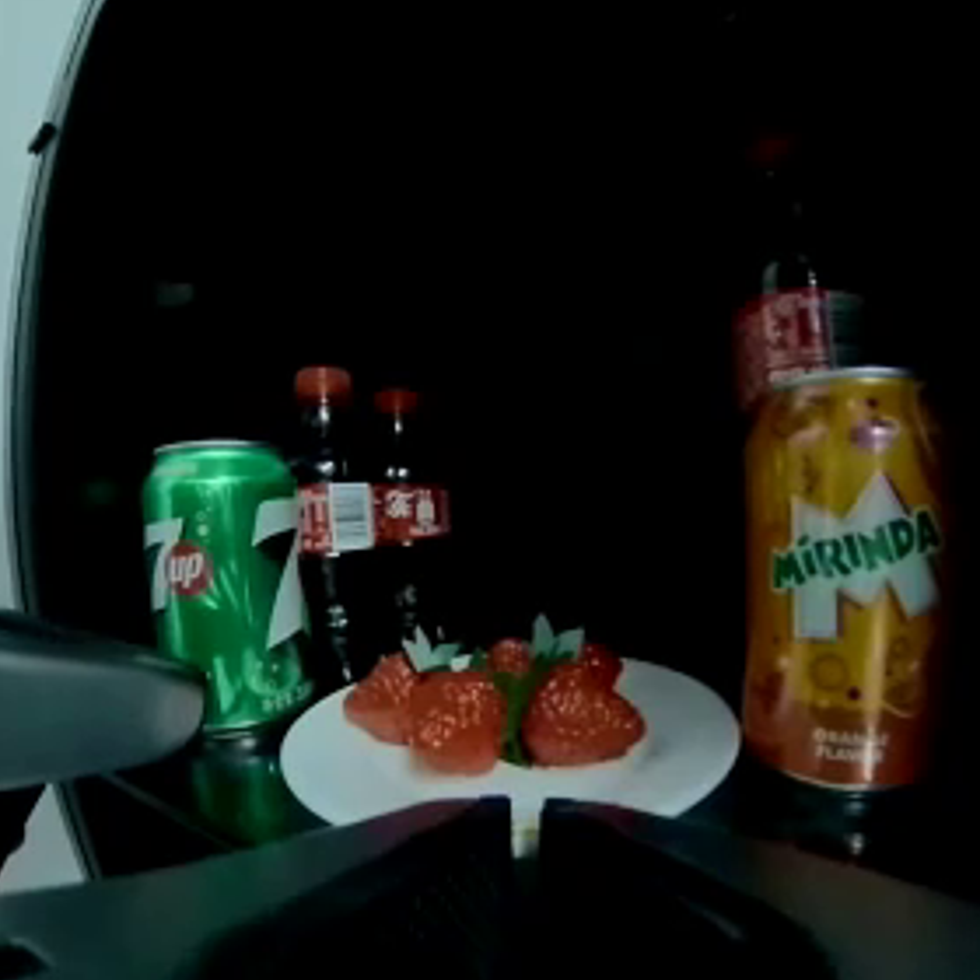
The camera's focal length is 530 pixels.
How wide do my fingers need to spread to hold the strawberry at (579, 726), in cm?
2.8 centimeters.
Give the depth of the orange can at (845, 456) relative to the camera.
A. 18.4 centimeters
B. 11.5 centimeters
B.
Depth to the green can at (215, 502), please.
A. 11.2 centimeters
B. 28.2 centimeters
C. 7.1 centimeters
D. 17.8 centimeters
D.
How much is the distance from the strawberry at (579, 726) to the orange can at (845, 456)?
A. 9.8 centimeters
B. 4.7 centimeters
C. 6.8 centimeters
A.
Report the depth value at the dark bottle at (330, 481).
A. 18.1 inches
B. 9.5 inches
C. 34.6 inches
B.
